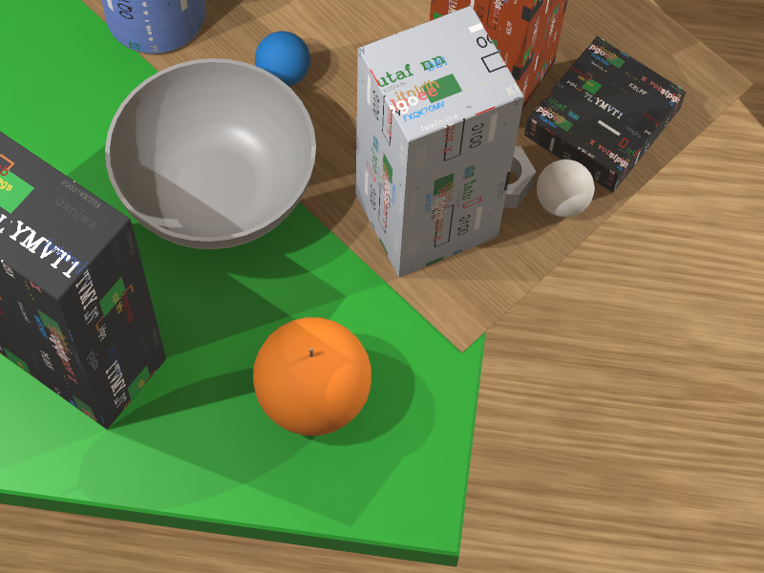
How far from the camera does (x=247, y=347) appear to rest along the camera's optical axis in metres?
1.10

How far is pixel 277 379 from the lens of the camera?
102.6 cm

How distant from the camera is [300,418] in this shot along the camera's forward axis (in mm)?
1030

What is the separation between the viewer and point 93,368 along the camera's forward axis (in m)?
0.99

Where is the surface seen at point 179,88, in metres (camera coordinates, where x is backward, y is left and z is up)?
(-1.146, 0.142, 0.138)

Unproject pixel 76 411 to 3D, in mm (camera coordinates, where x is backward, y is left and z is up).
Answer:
(-1081, 201, -82)

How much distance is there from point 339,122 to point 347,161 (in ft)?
0.11

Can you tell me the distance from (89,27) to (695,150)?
3.441 ft

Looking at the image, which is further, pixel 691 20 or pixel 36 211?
pixel 691 20

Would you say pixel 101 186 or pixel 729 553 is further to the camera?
pixel 729 553

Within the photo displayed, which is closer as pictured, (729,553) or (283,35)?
(283,35)

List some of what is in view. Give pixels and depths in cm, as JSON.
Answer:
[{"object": "box", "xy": [435, 138], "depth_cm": 97.0}, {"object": "ball", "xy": [565, 188], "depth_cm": 111.6}]

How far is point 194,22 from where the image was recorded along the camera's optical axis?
3.894ft

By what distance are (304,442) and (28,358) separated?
0.19m

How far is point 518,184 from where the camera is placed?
1136 mm

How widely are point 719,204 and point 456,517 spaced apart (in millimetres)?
1071

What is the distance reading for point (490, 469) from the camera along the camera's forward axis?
1877mm

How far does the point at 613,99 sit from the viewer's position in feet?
3.81
